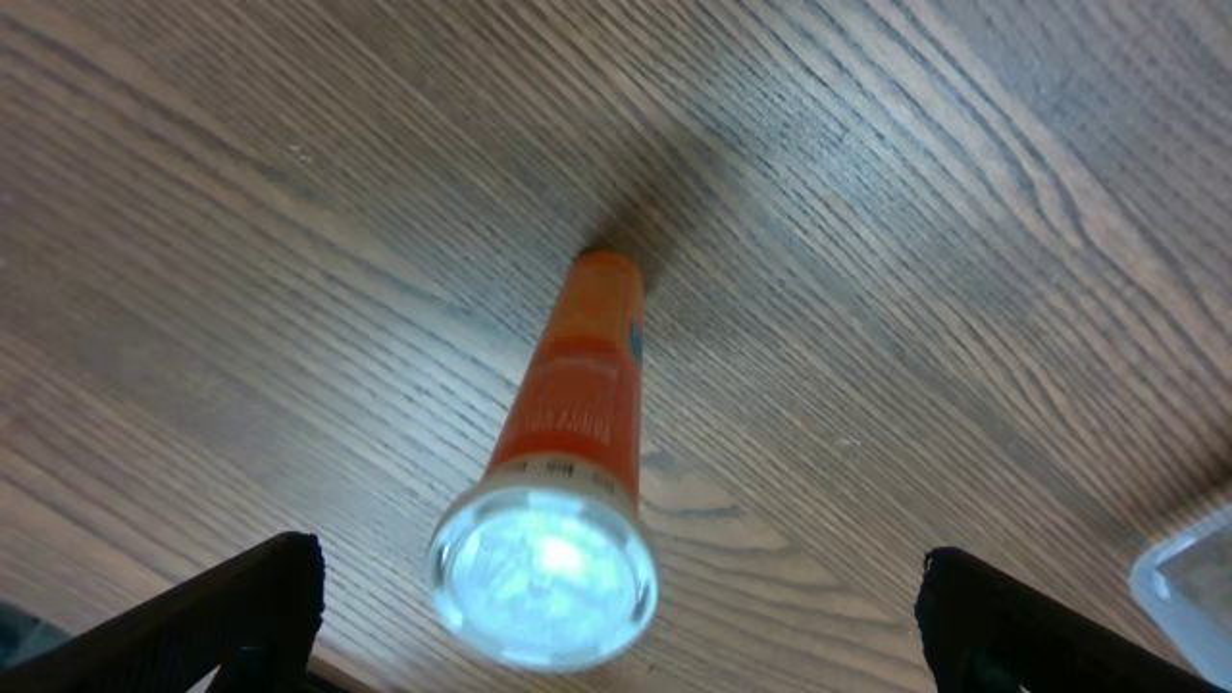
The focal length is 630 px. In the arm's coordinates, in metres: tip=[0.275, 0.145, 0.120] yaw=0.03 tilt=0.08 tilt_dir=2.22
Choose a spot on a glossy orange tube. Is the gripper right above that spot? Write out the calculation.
Glossy orange tube: at (574, 414)
Where the gripper would land: (612, 569)
Gap right in the picture ≈ -0.008 m
Gap up in the picture ≈ 0.015 m
Picture right, in the arm's axes = (cos(yaw), sin(yaw)) = (cos(0.03), sin(0.03)) = (1.000, 0.030)
Picture up, in the arm's axes = (-sin(yaw), cos(yaw)) = (-0.030, 1.000)
Move = gap right × picture right + gap up × picture up = -0.008 × (1.000, 0.030) + 0.015 × (-0.030, 1.000) = (-0.008, 0.015) m
Target = tip + move = (0.275, 0.145) + (-0.008, 0.015) = (0.267, 0.160) m
Distance to move = √((-0.008)² + 0.015²) = 0.017 m
Lined up (within 0.02 m)? 0.017 < 0.02, so yes
